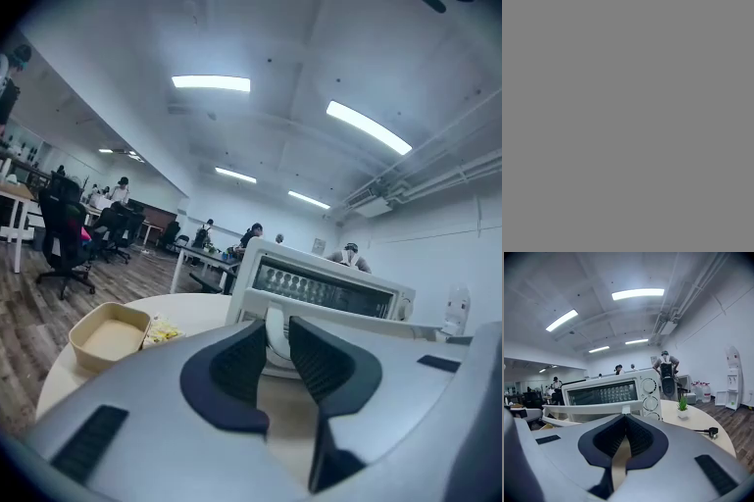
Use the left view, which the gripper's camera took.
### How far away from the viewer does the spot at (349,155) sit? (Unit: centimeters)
Depth: 214.1 centimeters.

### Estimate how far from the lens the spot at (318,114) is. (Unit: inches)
That's 68.8 inches.

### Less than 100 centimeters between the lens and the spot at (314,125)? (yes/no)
No

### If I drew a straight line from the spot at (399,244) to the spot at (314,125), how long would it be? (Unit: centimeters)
About 284.8 centimeters, straight-line.

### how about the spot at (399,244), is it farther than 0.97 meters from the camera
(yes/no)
Yes

